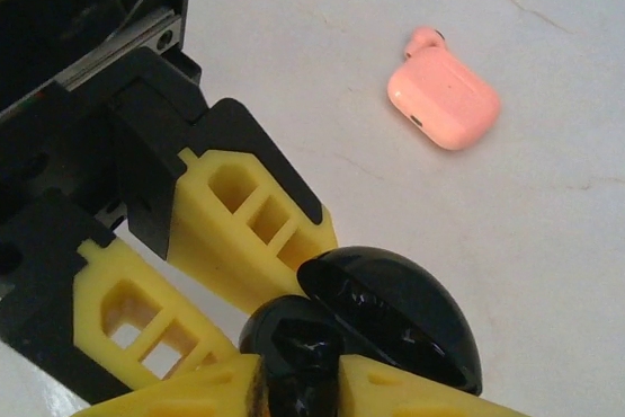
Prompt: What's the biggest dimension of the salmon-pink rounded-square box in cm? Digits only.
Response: 6.2

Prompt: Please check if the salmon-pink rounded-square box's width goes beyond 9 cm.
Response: No

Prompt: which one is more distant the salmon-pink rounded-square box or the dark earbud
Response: salmon-pink rounded-square box

